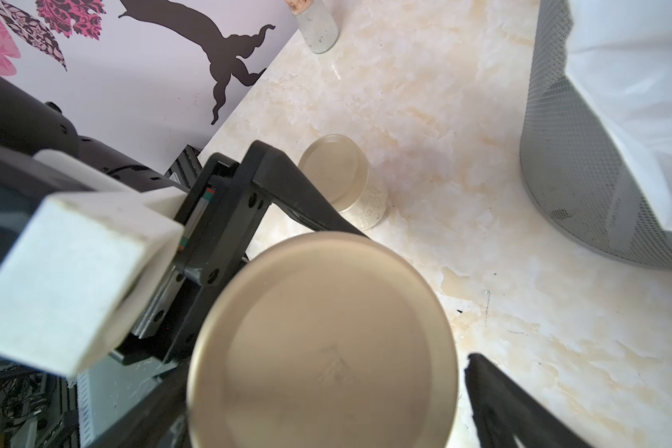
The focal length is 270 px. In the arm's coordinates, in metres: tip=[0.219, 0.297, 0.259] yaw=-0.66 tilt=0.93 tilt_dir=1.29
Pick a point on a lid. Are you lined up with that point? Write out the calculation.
Lid: at (322, 354)
Where the gripper would land, going straight down: (336, 373)
Error right in the image ≈ 0.000 m
Error up in the image ≈ 0.006 m
Image right, in the arm's axes = (cos(yaw), sin(yaw)) = (cos(-0.66), sin(-0.66)) = (0.790, -0.613)
Image up, in the arm's axes = (-sin(yaw), cos(yaw)) = (0.613, 0.790)
Move = error right × image right + error up × image up = 0.000 × (0.790, -0.613) + 0.006 × (0.613, 0.790) = (0.004, 0.005) m
New position = tip + move = (0.219, 0.297) + (0.004, 0.005) = (0.223, 0.302) m
Length of the move = √(0.004² + 0.005²) = 0.006 m
Lined up (within 0.02 m)? 0.006 < 0.02, so yes
